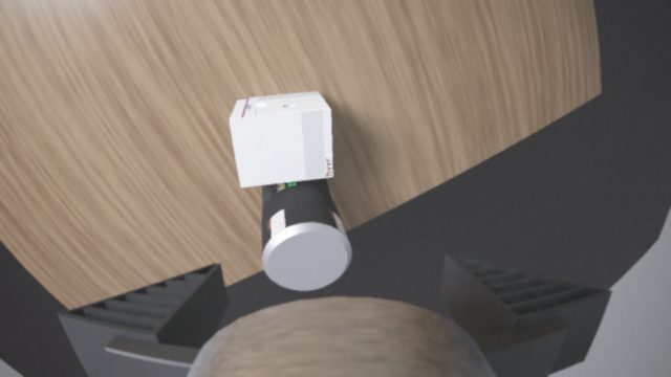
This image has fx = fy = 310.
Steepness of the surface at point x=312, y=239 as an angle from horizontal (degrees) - 0°
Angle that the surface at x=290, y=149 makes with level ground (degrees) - 0°
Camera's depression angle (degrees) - 58°
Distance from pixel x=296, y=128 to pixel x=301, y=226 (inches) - 2.9 inches
